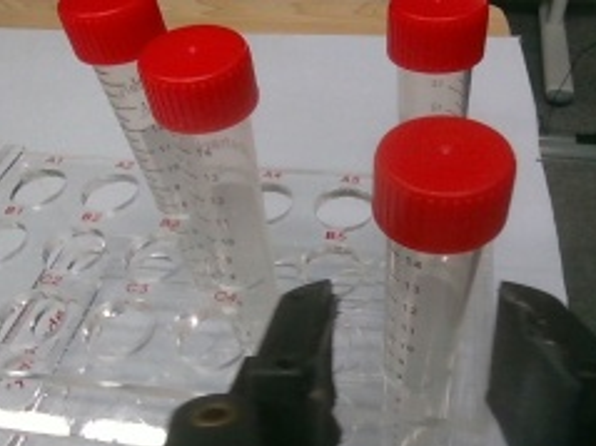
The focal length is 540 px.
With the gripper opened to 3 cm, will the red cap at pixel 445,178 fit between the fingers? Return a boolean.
True
